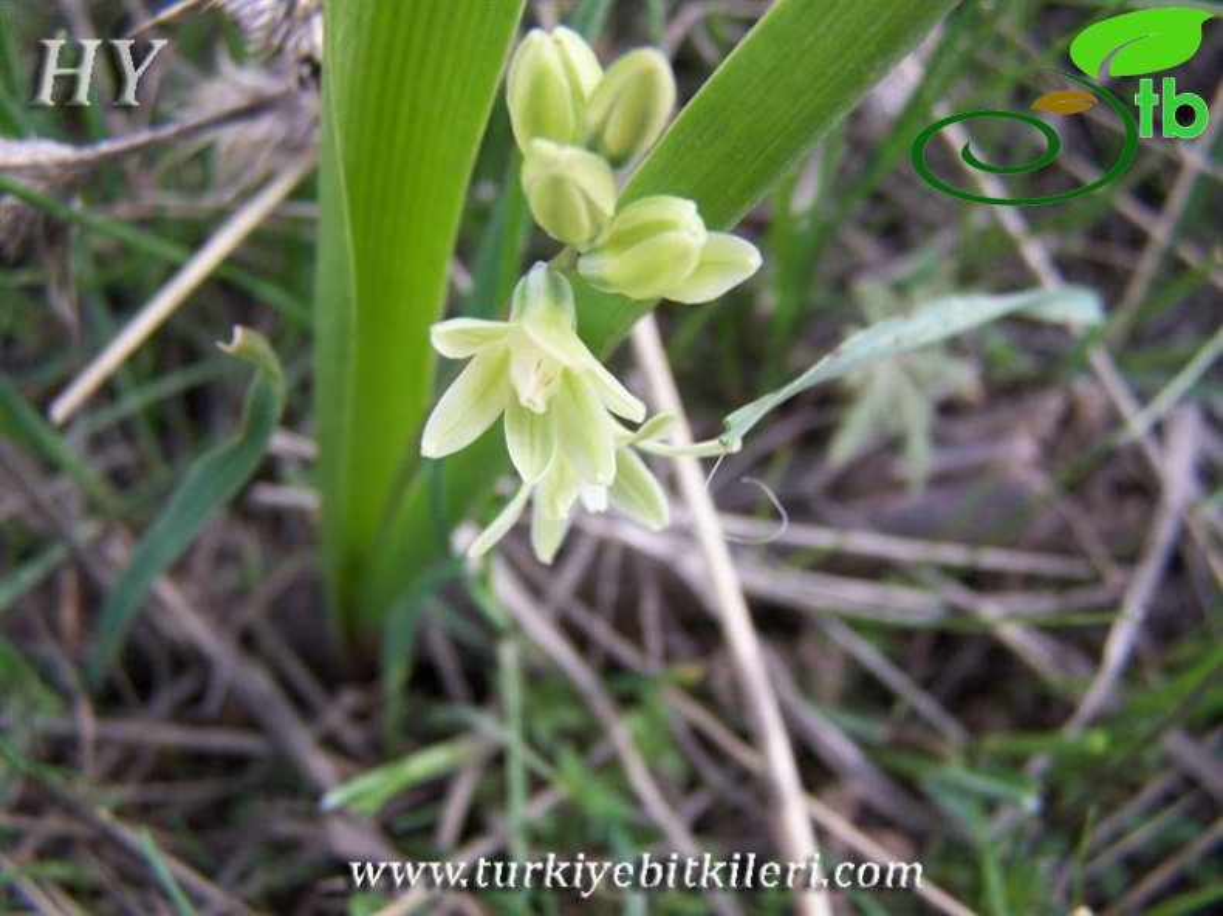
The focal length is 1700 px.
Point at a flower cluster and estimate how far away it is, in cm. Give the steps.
Position in the image: (542, 307)
Opposite edges: (547, 562), (616, 61)
Apparent span = √((616 - 547)² + (562 - 61)²) = 506 px
Physical span ≈ 4.9 cm
Depth = focal length · physical span / apparent span = 1700 · 4.9 / 506 = 16.5 cm
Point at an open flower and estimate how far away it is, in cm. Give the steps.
Position in the image: (531, 386)
Opposite edges: (452, 319), (615, 463)
Apparent span = √((615 - 452)² + (463 - 319)²) = 217 px
Physical span ≈ 2.2 cm
Depth = focal length · physical span / apparent span = 1700 · 2.2 / 217 = 17.2 cm
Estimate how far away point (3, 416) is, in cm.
22.3
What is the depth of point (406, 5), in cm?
16.6
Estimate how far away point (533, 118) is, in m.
0.160
